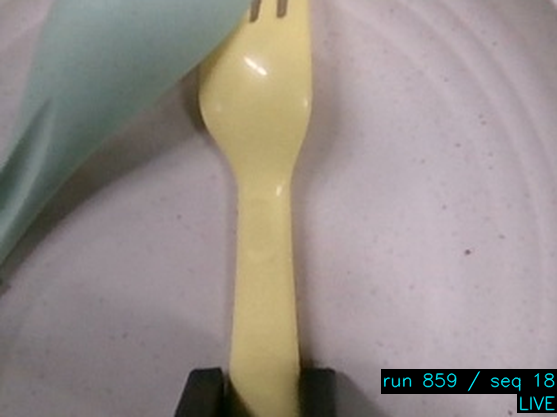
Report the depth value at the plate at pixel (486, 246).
153 millimeters.

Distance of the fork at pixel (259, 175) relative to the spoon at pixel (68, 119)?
42 millimeters.

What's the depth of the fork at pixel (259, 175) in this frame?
152 millimeters.

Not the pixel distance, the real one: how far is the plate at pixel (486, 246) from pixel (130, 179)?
81 millimeters.

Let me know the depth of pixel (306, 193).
154 millimeters.

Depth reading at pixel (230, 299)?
160 millimeters.

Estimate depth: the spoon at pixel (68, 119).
148 millimeters.

